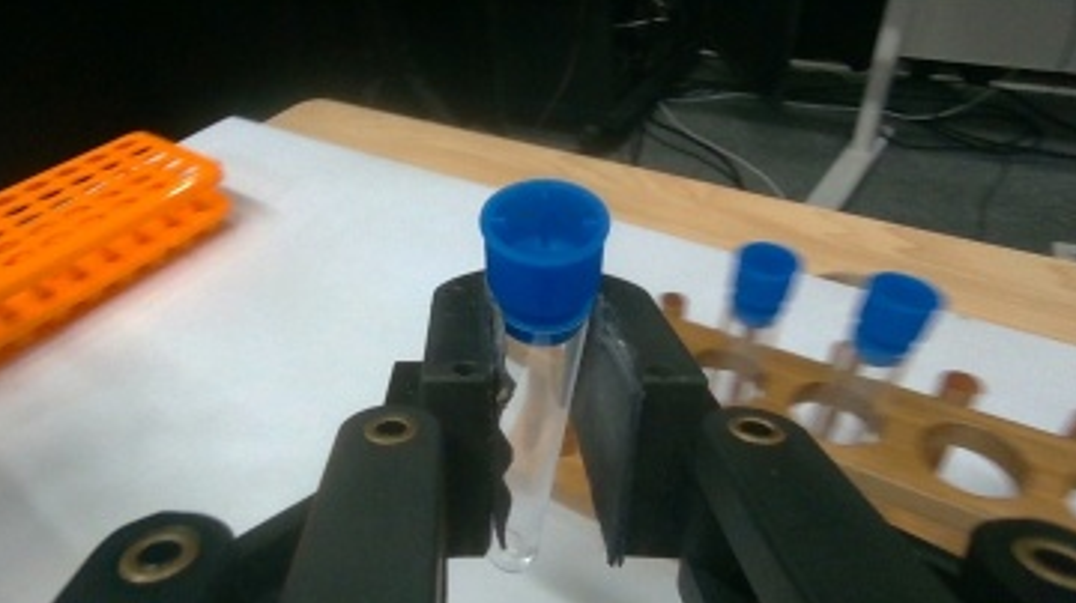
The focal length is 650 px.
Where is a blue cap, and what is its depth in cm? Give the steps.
Pixel: (545, 216)
Opposite edges: (545, 180), (545, 338)
Size in the image = 338 - 180 = 158 px
Actual size ~ 1.8 cm
Distance = focal length * actual size / size in the image = 650 * 1.8 / 158 = 7.4 cm
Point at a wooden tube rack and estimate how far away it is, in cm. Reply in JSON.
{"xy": [922, 422], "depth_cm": 16.9}
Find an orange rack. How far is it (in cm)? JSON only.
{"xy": [43, 246], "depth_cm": 38.6}
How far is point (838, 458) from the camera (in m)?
0.164
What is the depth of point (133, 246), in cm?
42.3
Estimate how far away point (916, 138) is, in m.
1.591
